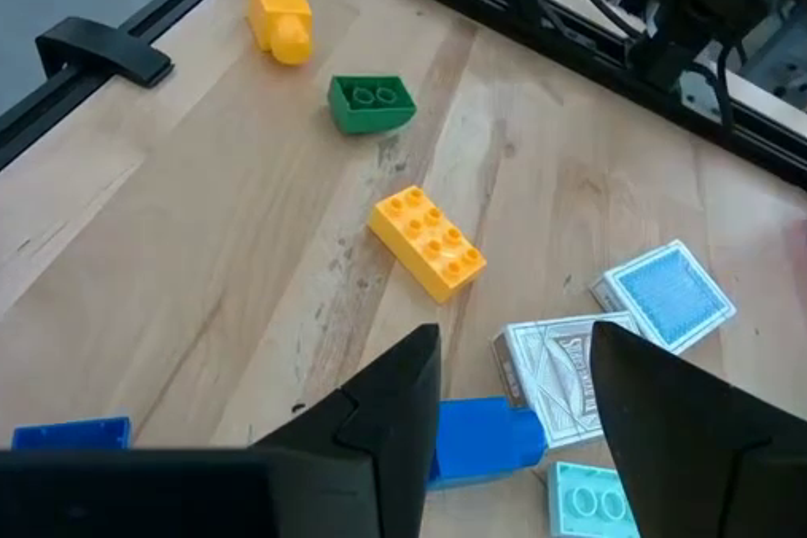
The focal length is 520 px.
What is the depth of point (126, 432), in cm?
17.9
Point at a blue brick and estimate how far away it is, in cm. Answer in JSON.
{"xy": [486, 440], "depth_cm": 22.0}
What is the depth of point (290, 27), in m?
0.33
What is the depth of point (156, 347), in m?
0.22
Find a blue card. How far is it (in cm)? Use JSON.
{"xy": [672, 296], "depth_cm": 33.6}
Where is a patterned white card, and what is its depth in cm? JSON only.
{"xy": [554, 370], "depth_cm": 26.8}
